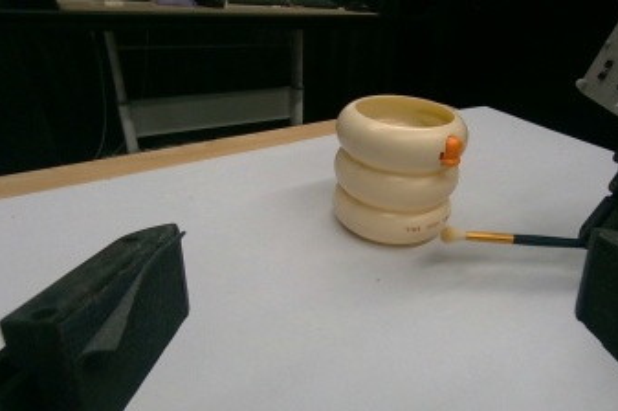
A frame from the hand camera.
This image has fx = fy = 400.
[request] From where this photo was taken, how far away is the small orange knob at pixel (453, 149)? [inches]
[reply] Around 11.0 in.
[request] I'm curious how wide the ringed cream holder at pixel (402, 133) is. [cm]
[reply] Around 9.5 cm.
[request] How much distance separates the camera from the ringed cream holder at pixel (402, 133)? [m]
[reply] Around 0.276 m.
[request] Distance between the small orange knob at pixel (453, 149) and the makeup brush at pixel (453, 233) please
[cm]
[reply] Around 6.4 cm.
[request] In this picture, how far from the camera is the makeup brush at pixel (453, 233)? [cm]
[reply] Around 30.0 cm.
